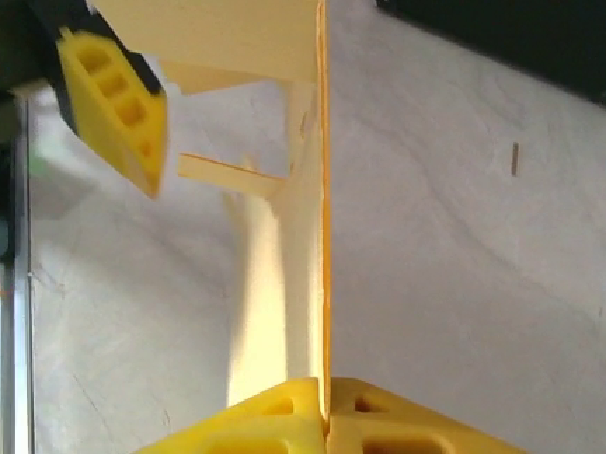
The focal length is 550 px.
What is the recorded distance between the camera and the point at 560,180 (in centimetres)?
50.7

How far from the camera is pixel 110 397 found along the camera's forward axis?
1.358 ft

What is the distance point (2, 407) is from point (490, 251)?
0.40 m

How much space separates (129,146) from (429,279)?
318 mm

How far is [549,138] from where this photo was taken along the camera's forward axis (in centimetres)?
52.9

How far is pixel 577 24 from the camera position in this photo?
478mm

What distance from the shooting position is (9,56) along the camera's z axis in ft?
0.69

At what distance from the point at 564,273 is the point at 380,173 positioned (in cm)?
18.1

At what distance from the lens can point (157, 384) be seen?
0.42m

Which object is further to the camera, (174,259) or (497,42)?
(497,42)

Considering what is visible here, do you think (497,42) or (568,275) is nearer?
(568,275)

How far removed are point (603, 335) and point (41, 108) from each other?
54.4cm

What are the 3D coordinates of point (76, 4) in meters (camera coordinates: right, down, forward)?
(-0.085, -0.084, 0.204)

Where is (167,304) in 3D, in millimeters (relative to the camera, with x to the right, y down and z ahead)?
(-108, 62, 446)

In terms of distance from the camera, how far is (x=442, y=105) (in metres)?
0.54

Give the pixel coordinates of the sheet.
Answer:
[299, 77]

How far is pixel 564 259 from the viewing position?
470 millimetres

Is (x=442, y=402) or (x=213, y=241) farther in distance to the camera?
(x=213, y=241)
